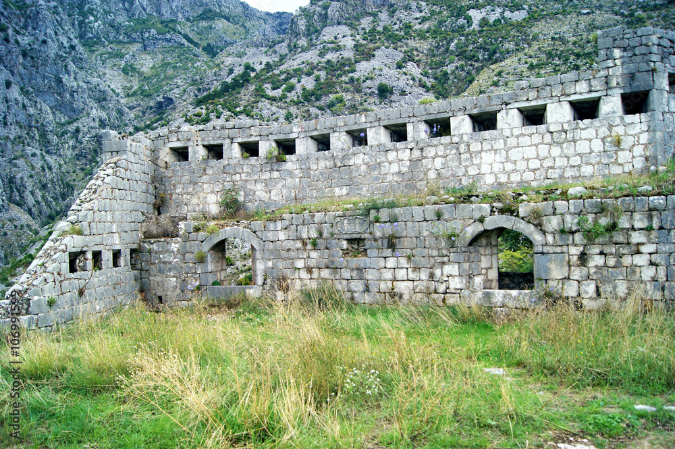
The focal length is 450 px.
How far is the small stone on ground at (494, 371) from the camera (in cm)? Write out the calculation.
Opposite edges: (483, 370), (506, 371)
True span ~ 30.1 cm
Span in the image = sqrt((506 - 483)**2 + (371 - 370)**2) = 23 px
Depth = focal length * true span / span in the image = 450 * 30.1 / 23 = 588.9 cm
